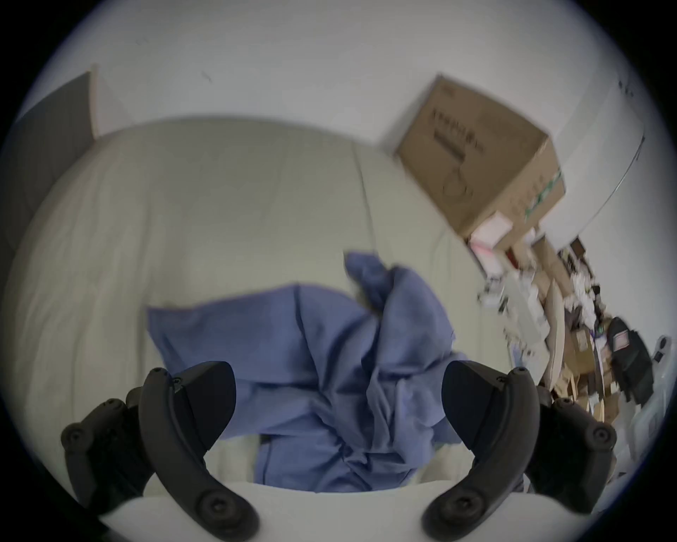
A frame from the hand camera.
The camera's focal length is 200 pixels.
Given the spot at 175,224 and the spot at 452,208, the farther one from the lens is the spot at 452,208.
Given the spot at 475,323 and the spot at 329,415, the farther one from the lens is the spot at 475,323.
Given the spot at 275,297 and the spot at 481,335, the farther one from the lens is the spot at 481,335.
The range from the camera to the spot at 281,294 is 0.26 metres.
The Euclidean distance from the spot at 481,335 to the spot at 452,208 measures 0.47 metres.
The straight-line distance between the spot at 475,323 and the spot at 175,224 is 0.65 metres.
